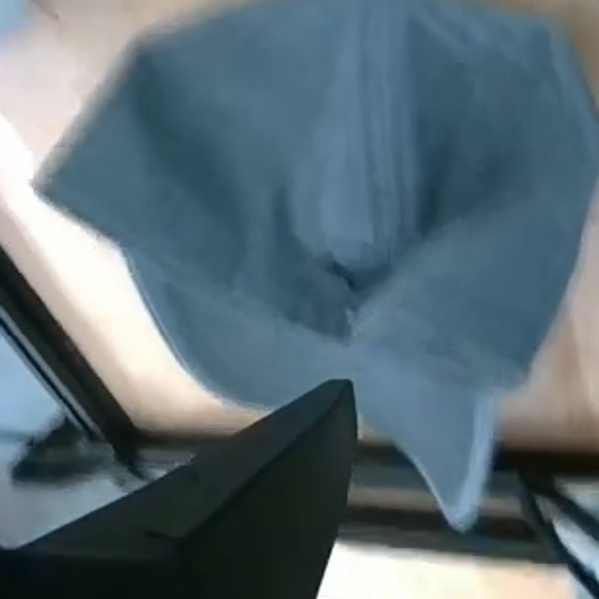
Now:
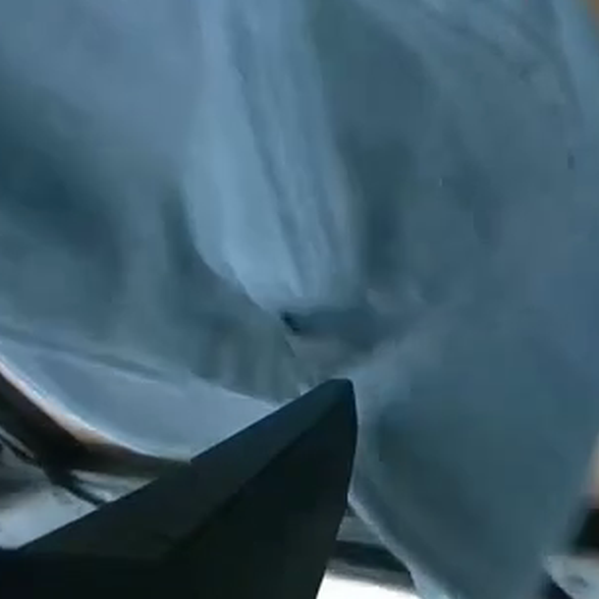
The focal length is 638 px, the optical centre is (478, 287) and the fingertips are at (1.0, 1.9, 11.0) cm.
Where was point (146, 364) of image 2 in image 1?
[251, 304]
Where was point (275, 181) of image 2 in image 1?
[371, 158]
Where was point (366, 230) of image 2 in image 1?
[424, 194]
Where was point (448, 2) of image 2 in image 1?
[487, 45]
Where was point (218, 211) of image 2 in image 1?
[321, 185]
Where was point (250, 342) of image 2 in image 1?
[323, 297]
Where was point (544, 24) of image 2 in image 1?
[546, 54]
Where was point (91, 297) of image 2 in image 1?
[222, 252]
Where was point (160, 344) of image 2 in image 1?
[262, 292]
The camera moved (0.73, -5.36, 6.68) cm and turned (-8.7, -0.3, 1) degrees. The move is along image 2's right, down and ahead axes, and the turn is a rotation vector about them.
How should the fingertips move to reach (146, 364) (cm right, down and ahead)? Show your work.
Match in image 1: (251, 304)
Lens distortion: small
Corrected for the turn = (251, 304) rotated by (8.7, 0.3, -1) degrees = (253, 211)
Shift in y = 211 - 364 = -153 px
Pixels from centre = 211 - 287 = -76 px
Depth = (focal length · move down - pixels from centre · move ahead) / shift = (638 · (-5.36) - (-76) · 6.68) / (-153) = (-3419.68 - (-507.68)) / (-153) = -2912 / (-153) = 19.0 cm
Right of the camera = (x - centre x) · depth / focal length = (146 - 478) · 19.0 / 638 = -9.9 cm
Down from the camera = (y - centre y) · depth / focal length = (364 - 287) · 19.0 / 638 = 2.3 cm
From the fingertips = (right, down, depth) - fingertips = (-9.9, 2.3, 19.0) - (1.0, 1.9, 11.0) = (-10.9, 0.4, 8.0) cm
Between the fingers? no
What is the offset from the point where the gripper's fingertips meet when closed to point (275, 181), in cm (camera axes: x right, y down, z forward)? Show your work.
Match in image 1: (371, 158)
Lens distortion: small
Corrected for the turn = (371, 158) rotated by (8.7, 0.3, -1) degrees = (367, 55)
Shift in y = 55 - 181 = -126 px
Pixels from centre = 55 - 287 = -232 px
Depth = (focal length · move down - pixels from centre · move ahead) / shift = (638 · (-5.36) - (-232) · 6.68) / (-126) = (-3419.68 - (-1549.76)) / (-126) = -1869.92 / (-126) = 14.8 cm
Right of the camera = (x - centre x) · depth / focal length = (275 - 478) · 14.8 / 638 = -4.7 cm
Down from the camera = (y - centre y) · depth / focal length = (181 - 287) · 14.8 / 638 = -2.5 cm
From the fingertips = (right, down, depth) - fingertips = (-4.7, -2.5, 14.8) - (1.0, 1.9, 11.0) = (-5.7, -4.4, 3.8) cm
Between the fingers? no
